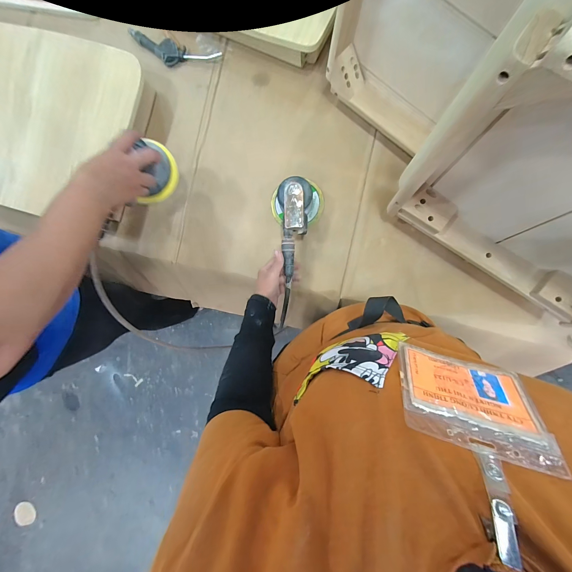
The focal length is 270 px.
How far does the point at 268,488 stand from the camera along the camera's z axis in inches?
6.63

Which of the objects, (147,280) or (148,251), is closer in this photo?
(148,251)

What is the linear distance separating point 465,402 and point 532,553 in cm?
8.2

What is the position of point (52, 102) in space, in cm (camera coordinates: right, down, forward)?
(-51.5, -40.5, 58.6)

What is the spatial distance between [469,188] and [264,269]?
1.252ft

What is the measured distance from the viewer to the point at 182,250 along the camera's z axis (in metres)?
0.622

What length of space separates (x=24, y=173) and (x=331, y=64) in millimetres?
693

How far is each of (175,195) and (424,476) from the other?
0.657 metres

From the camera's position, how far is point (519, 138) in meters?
0.333

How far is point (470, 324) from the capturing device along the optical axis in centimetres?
55.6

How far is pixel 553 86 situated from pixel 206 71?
67.0 centimetres

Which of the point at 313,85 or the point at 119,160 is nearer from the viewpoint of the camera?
the point at 119,160

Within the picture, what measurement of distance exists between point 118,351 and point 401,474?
1555 mm

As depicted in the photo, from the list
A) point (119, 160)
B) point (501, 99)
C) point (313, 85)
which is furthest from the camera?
point (313, 85)

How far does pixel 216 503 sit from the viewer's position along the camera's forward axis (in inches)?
6.53

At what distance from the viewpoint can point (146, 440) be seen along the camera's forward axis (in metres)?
1.397

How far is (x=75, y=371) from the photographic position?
145.0 centimetres

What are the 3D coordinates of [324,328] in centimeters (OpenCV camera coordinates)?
(6.1, 6.7, 41.9)

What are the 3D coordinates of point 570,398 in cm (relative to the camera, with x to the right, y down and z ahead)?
(22.3, 8.8, 20.9)

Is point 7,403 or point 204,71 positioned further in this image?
point 7,403

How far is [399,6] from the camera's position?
0.419 meters

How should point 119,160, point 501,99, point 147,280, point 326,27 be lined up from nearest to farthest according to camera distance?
point 501,99, point 119,160, point 326,27, point 147,280

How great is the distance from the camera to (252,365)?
0.428 meters
